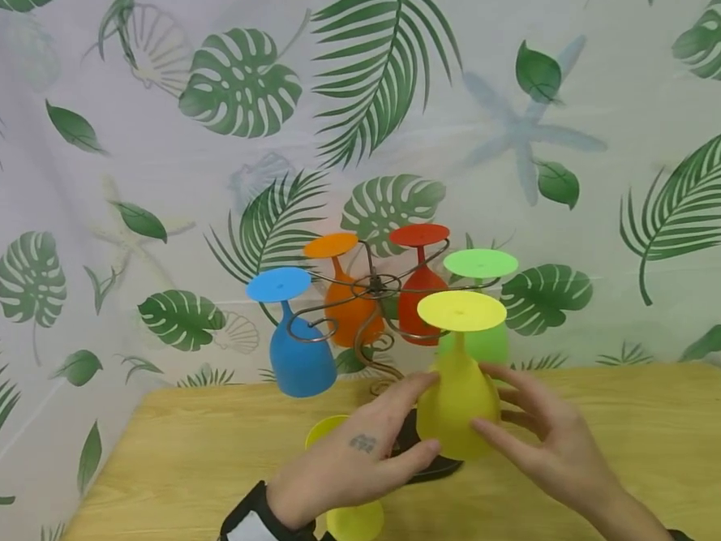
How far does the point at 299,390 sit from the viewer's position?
544 mm

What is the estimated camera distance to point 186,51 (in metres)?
0.468

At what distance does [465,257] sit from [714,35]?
408 mm

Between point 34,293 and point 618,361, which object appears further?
point 618,361

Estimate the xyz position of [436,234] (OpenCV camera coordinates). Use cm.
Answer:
(9.5, -5.0, 54.1)

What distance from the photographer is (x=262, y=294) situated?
18.78 inches

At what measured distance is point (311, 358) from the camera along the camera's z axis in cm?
53.4

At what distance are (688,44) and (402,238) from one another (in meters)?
0.404

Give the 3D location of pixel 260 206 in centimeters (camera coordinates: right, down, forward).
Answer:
(-14.0, -9.9, 57.5)

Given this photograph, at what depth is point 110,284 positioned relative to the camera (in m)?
0.653

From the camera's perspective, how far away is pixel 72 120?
51.2 centimetres

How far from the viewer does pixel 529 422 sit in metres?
0.440

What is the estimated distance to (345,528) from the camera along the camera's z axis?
528mm

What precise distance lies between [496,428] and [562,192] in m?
0.380

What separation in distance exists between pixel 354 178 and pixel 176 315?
0.397 metres

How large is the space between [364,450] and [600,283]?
0.511 metres

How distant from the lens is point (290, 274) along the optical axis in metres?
0.484

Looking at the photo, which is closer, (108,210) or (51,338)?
(51,338)

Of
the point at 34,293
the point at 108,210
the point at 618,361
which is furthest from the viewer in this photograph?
the point at 618,361

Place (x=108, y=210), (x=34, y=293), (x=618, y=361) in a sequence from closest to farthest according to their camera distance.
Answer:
1. (x=34, y=293)
2. (x=108, y=210)
3. (x=618, y=361)

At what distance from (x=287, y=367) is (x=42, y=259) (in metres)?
0.362

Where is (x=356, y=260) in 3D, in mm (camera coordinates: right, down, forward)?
(-7, -17, 635)
